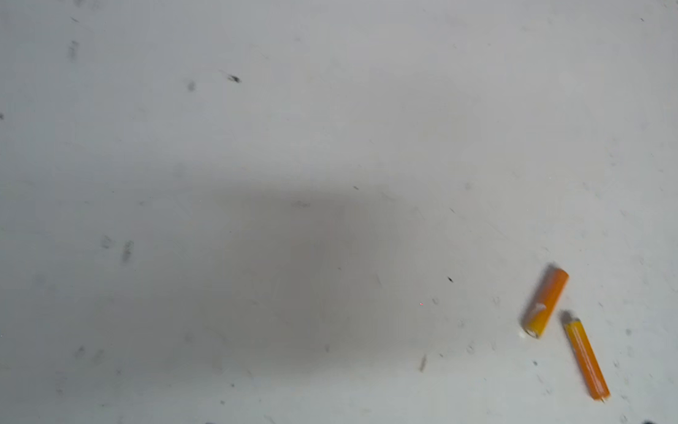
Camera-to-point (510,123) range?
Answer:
~27.8 cm.
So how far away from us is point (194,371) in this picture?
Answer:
~21.5 cm.
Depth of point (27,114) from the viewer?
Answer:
~25.3 cm.
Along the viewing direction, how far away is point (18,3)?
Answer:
~27.6 cm.
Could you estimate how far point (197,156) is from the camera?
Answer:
~25.2 cm.
